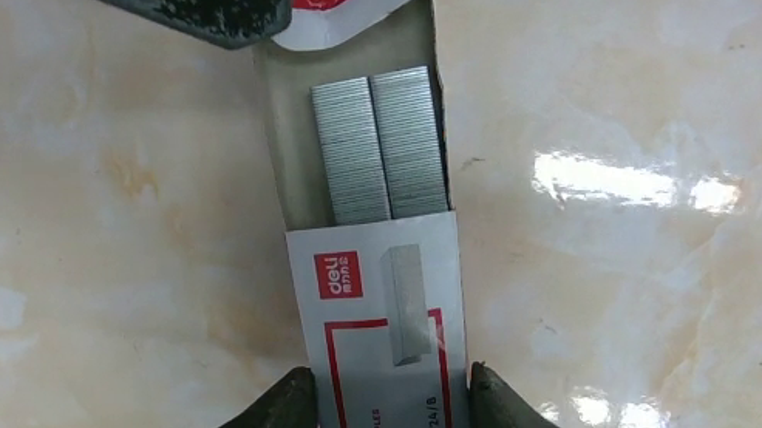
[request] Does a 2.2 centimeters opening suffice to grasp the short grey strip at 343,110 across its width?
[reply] Yes
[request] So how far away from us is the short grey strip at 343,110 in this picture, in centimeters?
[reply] 12.1 centimeters
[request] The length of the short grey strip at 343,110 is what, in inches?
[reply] 1.1 inches
